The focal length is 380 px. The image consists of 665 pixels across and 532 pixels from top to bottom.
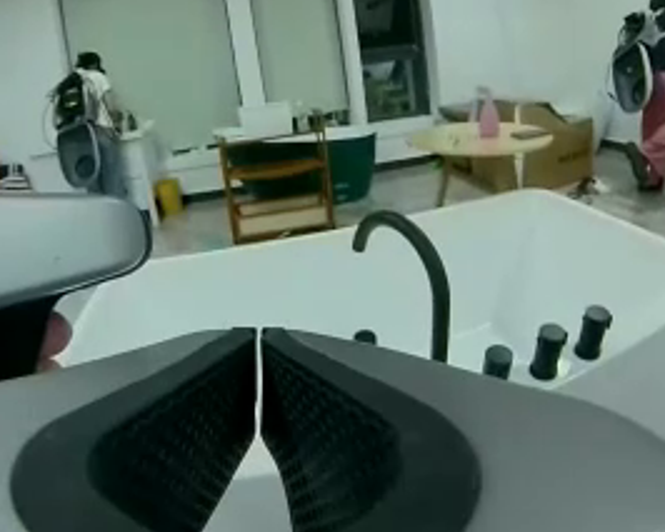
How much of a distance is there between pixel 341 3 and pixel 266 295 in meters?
2.810

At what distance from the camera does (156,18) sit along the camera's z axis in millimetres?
2451

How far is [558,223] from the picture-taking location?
1.149 meters

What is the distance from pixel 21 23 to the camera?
2.056 meters

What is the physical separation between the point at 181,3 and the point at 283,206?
1.972 metres

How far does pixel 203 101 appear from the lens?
9.495 feet

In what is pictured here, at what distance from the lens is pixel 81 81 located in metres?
1.841

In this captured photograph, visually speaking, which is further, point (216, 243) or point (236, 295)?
point (216, 243)

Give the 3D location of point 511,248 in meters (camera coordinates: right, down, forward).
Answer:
(0.603, -0.036, 1.272)

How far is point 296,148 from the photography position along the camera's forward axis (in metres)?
2.465

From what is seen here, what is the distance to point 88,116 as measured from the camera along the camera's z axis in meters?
1.953

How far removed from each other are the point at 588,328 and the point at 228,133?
2397 millimetres

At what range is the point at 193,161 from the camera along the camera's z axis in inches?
120.49

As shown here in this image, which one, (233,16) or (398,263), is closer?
(398,263)

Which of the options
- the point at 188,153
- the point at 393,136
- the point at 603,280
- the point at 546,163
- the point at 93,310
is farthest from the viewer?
the point at 393,136

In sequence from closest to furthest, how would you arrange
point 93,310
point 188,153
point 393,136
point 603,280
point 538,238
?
1. point 93,310
2. point 603,280
3. point 538,238
4. point 188,153
5. point 393,136

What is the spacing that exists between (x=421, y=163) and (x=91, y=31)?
129.74 inches

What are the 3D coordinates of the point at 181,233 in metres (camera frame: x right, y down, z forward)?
(-1.085, -0.198, 2.617)

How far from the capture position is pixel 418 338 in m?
1.298

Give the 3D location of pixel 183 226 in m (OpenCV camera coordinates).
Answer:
(-1.116, -0.265, 2.728)

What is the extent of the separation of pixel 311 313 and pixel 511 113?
203.2 centimetres

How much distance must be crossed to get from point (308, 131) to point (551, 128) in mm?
1675

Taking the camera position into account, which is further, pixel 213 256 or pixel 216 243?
pixel 216 243
